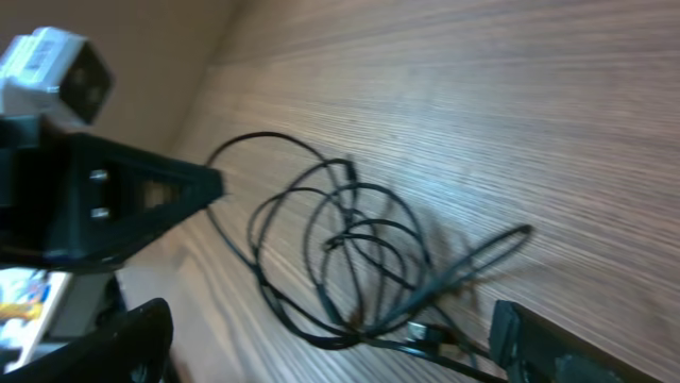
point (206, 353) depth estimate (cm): 42.6
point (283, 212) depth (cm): 41.2
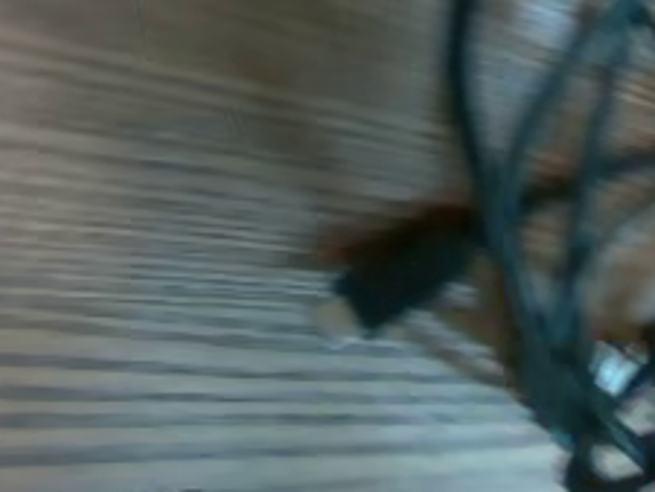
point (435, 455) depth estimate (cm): 20.4
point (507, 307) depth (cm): 19.3
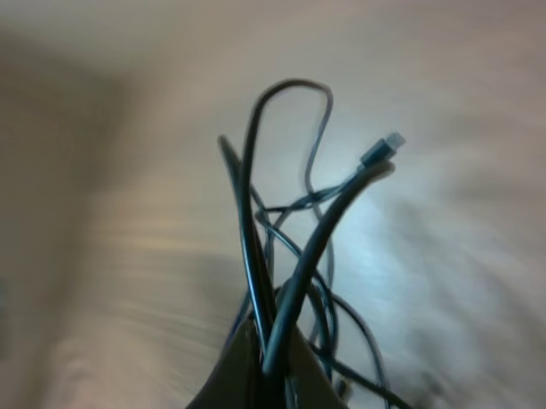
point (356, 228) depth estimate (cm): 23.5
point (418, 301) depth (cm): 19.7
